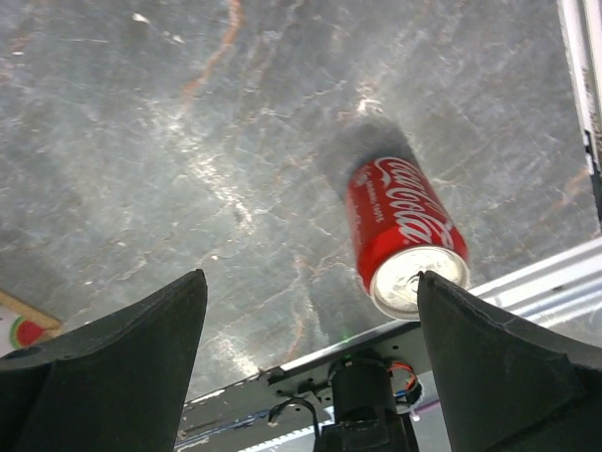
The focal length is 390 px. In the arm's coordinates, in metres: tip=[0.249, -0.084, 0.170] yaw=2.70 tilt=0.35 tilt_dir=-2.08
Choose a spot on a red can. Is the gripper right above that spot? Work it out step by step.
Red can: pixel (405, 234)
Going straight down, the gripper lands at: (306, 149)
Error right in the picture ≈ 0.051 m
Error up in the picture ≈ -0.012 m
Picture right, in the arm's axes = (cos(yaw), sin(yaw)) = (cos(2.70), sin(2.70)) = (-0.904, 0.427)
Picture up, in the arm's axes = (-sin(yaw), cos(yaw)) = (-0.427, -0.904)
Move = error right × picture right + error up × picture up = 0.051 × (-0.904, 0.427) + (-0.012) × (-0.427, -0.904) = (-0.041, 0.033) m
New position = tip + move = (0.249, -0.084) + (-0.041, 0.033) = (0.208, -0.051) m
Length of the move = √((-0.041)² + 0.033²) = 0.053 m
Lined up (within 0.02 m)? 0.053 ≥ 0.02, so no
